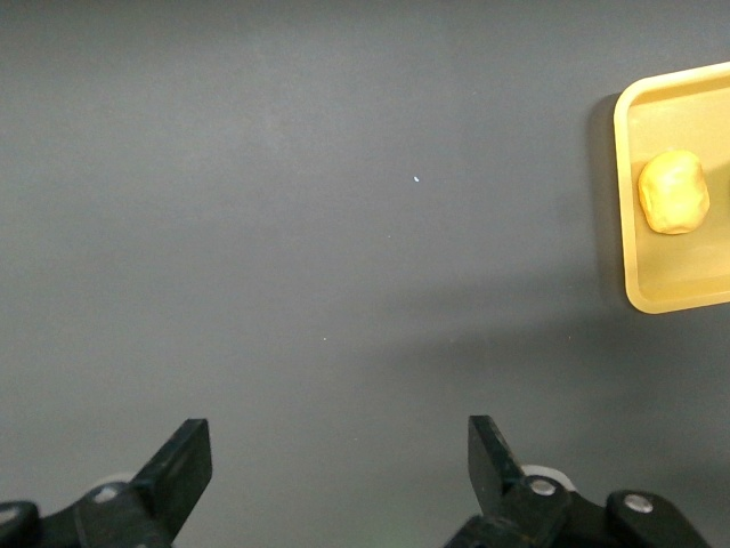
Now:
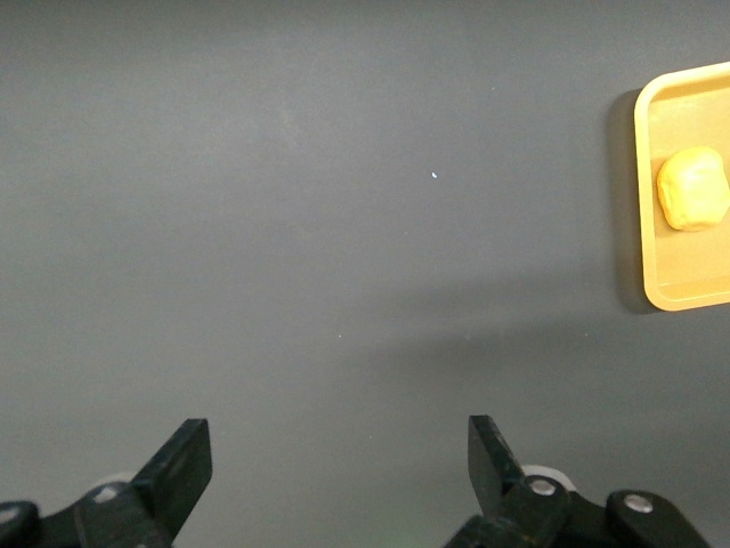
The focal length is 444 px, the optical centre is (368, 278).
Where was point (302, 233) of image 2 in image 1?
[286, 237]
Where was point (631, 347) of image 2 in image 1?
[614, 349]
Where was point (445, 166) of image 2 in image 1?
[427, 170]
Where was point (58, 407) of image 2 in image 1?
[46, 409]
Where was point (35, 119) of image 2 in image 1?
[21, 124]
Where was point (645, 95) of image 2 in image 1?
[624, 99]
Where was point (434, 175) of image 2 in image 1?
[416, 179]
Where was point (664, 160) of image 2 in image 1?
[644, 163]
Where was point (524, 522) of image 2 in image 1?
on the gripper
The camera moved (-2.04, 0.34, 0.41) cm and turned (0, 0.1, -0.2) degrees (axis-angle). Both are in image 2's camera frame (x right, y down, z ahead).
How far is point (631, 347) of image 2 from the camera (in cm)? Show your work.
Same point in image 1: (614, 349)
Lens distortion: small
With the camera's turn undone = (614, 349) rotated by (0, -0.1, 0.2) degrees = (613, 350)
Parallax in x = 613 - 631 = -18 px
Pixels from centre = 613 - 368 = 245 px
Depth = (focal length · move right - pixels from centre · move ahead) / parallax = (444 · (-2.04) - 245 · 0.41) / (-18) = (-905.76 - 100.45) / (-18) = -1006.21 / (-18) = 55.9 cm
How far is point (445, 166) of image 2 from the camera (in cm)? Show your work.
Same point in image 1: (427, 170)
Lens distortion: small
With the camera's turn undone = (427, 170) rotated by (0, -0.1, 0.2) degrees = (427, 170)
Parallax in x = 427 - 445 = -18 px
Pixels from centre = 427 - 368 = 59 px
Depth = (focal length · move right - pixels from centre · move ahead) / parallax = (444 · (-2.04) - 59 · 0.41) / (-18) = (-905.76 - 24.19) / (-18) = -929.95 / (-18) = 51.7 cm
